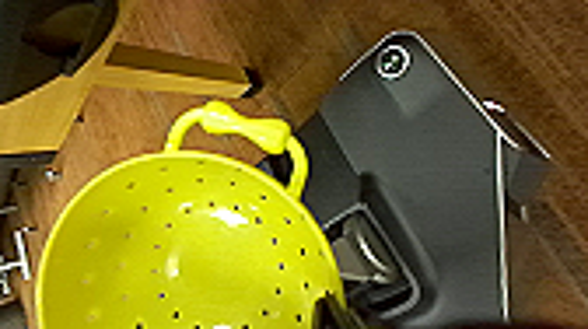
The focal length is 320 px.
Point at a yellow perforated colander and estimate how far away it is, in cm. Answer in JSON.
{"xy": [187, 250], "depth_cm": 15.4}
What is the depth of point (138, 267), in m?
0.146
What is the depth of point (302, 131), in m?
0.731
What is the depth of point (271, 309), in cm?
14.4
